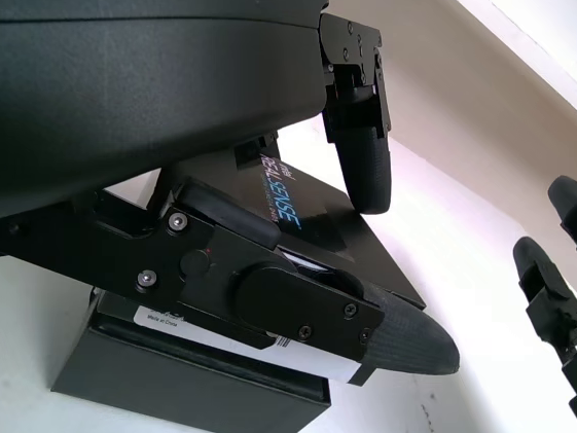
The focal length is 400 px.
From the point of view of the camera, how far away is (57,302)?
0.144 meters

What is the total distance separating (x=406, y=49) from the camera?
0.574 metres

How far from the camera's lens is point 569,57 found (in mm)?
610

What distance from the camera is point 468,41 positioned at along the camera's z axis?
0.573 meters

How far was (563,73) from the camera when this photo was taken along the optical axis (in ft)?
2.007

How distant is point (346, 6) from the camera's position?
0.540 meters

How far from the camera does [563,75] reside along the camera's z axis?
24.15 inches
